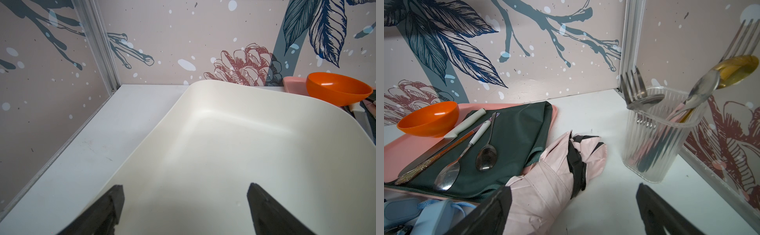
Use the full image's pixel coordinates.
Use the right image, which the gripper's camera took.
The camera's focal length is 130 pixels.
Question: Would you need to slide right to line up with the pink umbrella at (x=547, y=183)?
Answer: nope

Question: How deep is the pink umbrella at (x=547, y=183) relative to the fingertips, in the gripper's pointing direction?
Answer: Estimated 1.9 in.

